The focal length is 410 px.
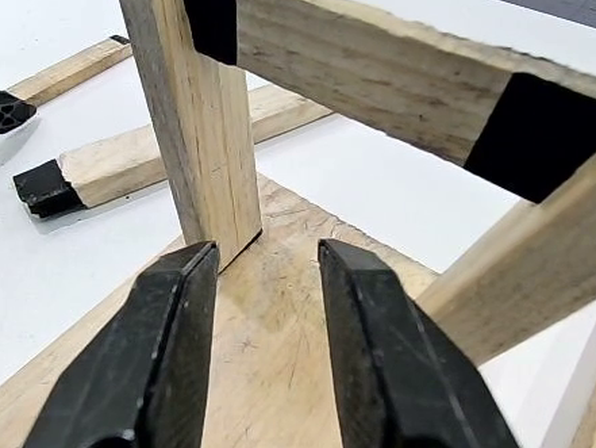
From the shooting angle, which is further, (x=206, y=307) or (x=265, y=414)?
(x=265, y=414)

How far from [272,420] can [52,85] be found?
295mm

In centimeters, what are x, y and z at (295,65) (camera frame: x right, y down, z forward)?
(-0.1, -4.2, 10.8)

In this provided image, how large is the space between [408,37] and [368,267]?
0.048 m

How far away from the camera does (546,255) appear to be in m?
0.089

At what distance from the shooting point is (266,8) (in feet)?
0.338

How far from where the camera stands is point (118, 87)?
0.332 metres

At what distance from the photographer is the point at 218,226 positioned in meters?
0.182

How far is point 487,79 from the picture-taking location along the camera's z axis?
3.27 inches

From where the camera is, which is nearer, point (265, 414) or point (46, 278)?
point (265, 414)

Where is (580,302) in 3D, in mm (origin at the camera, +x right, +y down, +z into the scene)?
(61, 17, 92)

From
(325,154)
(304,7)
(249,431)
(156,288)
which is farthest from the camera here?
(325,154)

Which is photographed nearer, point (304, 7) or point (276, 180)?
point (304, 7)

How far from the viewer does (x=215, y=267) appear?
10.1cm

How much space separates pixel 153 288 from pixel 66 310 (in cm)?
16.7

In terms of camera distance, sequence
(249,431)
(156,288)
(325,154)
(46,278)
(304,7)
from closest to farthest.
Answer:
(156,288) → (304,7) → (249,431) → (46,278) → (325,154)

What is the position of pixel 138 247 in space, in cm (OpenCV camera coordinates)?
(-9.3, 1.3, 23.5)

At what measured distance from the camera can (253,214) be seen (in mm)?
200

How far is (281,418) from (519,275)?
10.3cm

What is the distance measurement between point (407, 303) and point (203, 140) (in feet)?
0.344

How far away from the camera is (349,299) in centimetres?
7.3

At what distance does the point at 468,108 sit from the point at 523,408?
0.495 feet

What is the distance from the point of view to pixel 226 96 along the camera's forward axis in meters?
0.148
